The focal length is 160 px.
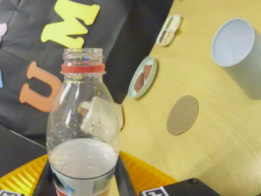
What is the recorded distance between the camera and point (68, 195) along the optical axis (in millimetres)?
104

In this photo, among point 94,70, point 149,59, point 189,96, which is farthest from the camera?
point 149,59

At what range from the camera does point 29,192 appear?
0.219ft

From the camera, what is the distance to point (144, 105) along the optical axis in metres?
0.562

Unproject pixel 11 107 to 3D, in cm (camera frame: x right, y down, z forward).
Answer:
(-83.2, 9.1, 89.2)

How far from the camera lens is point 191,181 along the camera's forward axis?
3.36 inches

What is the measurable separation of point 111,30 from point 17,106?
2.811ft

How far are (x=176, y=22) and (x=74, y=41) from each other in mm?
559

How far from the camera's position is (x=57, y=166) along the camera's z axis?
97 millimetres

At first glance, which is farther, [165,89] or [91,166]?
[165,89]

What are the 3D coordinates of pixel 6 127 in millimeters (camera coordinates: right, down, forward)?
(-903, 277, 902)

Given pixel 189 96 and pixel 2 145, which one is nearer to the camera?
pixel 189 96

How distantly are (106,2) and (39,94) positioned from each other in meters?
0.756

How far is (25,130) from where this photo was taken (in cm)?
91.0

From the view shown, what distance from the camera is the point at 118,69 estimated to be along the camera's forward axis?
84.2 centimetres

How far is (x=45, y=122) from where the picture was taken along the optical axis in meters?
0.903

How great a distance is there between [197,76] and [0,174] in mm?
1119
